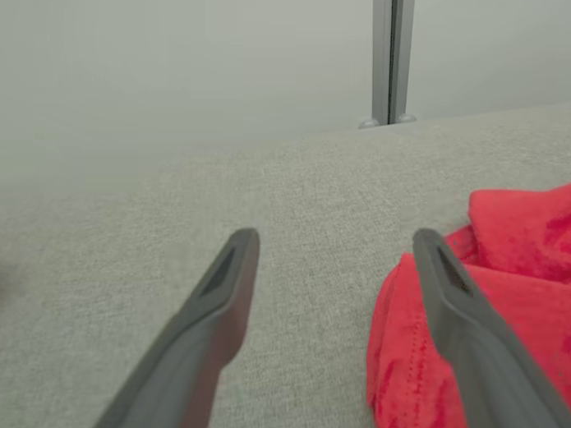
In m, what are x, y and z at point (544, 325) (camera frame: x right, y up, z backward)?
(0.101, -0.044, -0.143)

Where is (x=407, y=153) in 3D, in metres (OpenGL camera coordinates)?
(0.103, 0.051, -0.330)

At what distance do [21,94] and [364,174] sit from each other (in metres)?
0.55

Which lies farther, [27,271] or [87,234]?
[87,234]

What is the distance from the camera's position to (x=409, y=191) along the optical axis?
0.28 metres

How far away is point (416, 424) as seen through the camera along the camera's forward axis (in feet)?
0.44

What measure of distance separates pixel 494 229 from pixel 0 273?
11.34 inches

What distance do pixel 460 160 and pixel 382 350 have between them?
205 mm

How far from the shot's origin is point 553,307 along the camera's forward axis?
0.479 ft

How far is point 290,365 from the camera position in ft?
0.59

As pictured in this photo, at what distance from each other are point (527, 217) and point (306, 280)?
0.12 m

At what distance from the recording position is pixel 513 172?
0.908ft

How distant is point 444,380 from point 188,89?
0.59 m

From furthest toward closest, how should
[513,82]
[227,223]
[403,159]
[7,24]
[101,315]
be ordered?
[513,82]
[7,24]
[403,159]
[227,223]
[101,315]

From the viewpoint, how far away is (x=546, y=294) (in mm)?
149

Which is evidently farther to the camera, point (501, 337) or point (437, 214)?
point (437, 214)

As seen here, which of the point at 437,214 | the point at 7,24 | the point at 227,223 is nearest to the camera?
the point at 437,214

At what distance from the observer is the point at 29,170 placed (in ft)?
2.24

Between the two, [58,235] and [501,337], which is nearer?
[501,337]

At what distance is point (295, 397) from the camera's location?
16.8 centimetres

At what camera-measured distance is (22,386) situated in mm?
195

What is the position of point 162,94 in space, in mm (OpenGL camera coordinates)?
(-182, 180, -633)

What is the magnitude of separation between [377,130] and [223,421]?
302 mm
